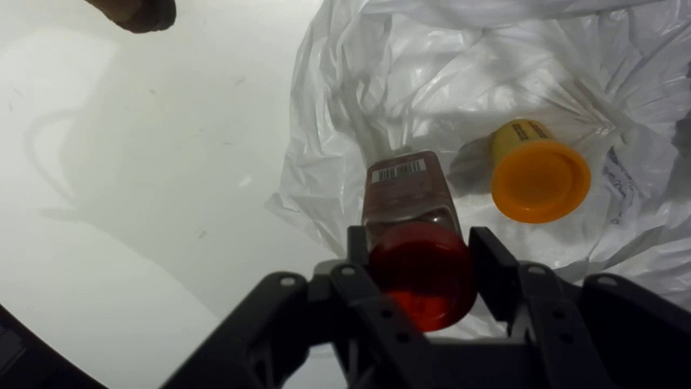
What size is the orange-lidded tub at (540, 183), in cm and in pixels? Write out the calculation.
True span ~ 6.0 cm
Edges: (539, 123), (542, 223)
Span in pixels = sqrt((542 - 539)**2 + (223 - 123)**2) = 100 px
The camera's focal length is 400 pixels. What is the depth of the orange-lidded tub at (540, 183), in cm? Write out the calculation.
Depth = focal length * true span / span in pixels = 400 * 6.0 / 100 = 24.0 cm
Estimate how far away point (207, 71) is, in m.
0.271
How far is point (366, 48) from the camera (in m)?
0.219
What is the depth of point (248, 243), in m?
0.349
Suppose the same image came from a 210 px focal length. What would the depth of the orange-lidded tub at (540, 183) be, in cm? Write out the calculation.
Depth = focal length * true span / span in pixels = 210 * 6.0 / 100 = 12.6 cm
